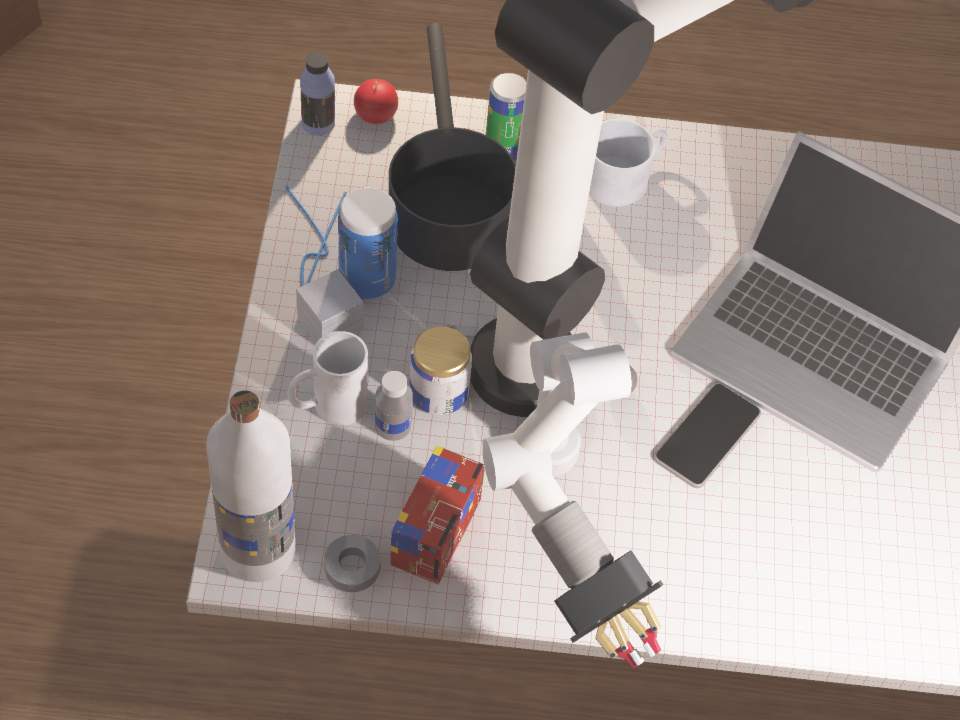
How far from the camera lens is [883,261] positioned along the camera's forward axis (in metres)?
2.222

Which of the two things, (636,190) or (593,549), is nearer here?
(593,549)

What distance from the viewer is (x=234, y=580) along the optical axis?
2006 mm

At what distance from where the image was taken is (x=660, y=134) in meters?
2.359

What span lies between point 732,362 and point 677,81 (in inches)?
52.42

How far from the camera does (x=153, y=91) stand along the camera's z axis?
10.901 feet

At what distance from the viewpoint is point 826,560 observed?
2.069 m

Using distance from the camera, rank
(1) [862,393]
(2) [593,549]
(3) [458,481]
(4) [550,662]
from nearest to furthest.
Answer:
1. (2) [593,549]
2. (3) [458,481]
3. (1) [862,393]
4. (4) [550,662]

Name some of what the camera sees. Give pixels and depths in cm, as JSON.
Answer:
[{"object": "pot", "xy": [448, 182], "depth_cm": 236.5}, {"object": "box", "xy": [436, 514], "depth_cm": 197.7}]

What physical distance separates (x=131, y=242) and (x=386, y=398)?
119.2 centimetres

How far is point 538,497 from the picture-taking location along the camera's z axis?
72.65 inches

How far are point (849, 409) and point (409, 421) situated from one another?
0.554m

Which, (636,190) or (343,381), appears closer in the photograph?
(343,381)

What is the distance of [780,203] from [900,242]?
6.45 inches

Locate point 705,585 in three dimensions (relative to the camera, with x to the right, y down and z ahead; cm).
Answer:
(26.5, 26.5, 204.0)

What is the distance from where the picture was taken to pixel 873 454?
7.035 feet

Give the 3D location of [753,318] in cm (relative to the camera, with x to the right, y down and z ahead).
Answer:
(35.5, -5.4, 225.2)

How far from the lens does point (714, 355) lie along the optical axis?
221.6 cm
